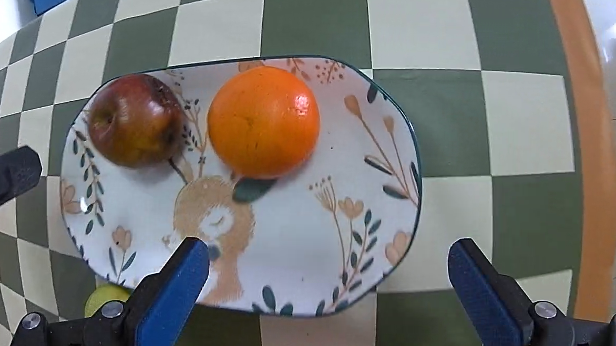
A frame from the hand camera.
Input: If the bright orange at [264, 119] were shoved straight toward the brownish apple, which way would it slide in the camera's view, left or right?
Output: left
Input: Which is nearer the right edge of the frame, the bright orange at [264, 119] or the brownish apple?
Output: the bright orange
